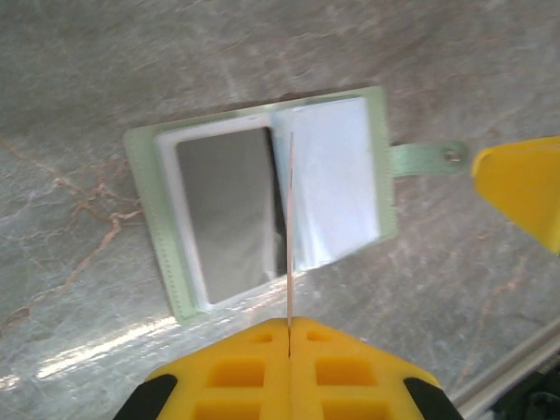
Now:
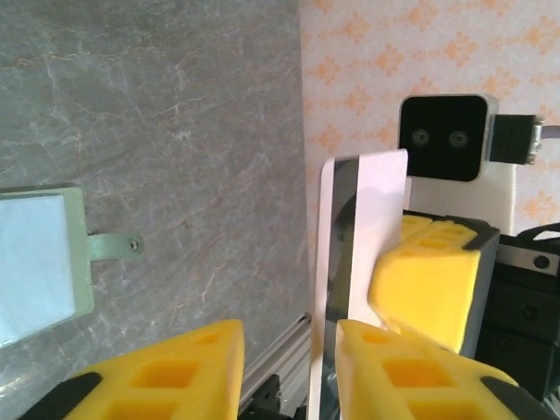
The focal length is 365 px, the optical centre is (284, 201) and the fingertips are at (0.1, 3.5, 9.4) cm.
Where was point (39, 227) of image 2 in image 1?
[344, 136]
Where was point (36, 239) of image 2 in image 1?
[342, 150]
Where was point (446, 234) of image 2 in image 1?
out of view
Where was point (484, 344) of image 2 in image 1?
out of view
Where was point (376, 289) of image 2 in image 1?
out of view
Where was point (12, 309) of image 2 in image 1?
[325, 228]
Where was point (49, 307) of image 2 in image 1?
[355, 228]
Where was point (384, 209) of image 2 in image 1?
out of view
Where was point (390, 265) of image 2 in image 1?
out of view
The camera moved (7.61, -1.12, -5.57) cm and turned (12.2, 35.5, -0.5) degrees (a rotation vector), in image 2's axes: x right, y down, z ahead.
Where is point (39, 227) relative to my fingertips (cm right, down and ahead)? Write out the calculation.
In image 1: (344, 136)
Lens distortion: small
With the camera's turn undone = (344, 136) rotated by (-12.2, -35.5, 0.5) degrees = (105, 214)
Parallax in x = 105 - 39 = 66 px
Pixels from centre = 105 - 284 = -179 px
Depth = (focal length * move right - pixels from centre * move ahead) / parallax = (365 * 7.61 - (-179) * (-5.57)) / 66 = (2777.65 - 997.03) / 66 = 1780.62 / 66 = 27.0 cm
Right of the camera ≈ -18.3 cm
Down from the camera ≈ 1.9 cm
Offset = (right, down, depth) - fingertips = (-18.3, 1.9, 27.0) - (0.1, 3.5, 9.4) = (-18.4, -1.6, 17.6) cm
Between the fingers? no
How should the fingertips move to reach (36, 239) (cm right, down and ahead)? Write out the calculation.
In image 1: (342, 150)
Lens distortion: small
With the camera's turn undone = (342, 150) rotated by (-12.2, -35.5, 0.5) degrees = (102, 229)
Parallax in x = 102 - 36 = 66 px
Pixels from centre = 102 - 284 = -182 px
Depth = (focal length * move right - pixels from centre * move ahead) / parallax = (365 * 7.61 - (-182) * (-5.57)) / 66 = (2777.65 - 1013.74) / 66 = 1763.91 / 66 = 26.7 cm
Right of the camera ≈ -18.3 cm
Down from the camera ≈ 2.8 cm
Offset = (right, down, depth) - fingertips = (-18.3, 2.8, 26.7) - (0.1, 3.5, 9.4) = (-18.4, -0.7, 17.3) cm
Between the fingers? no
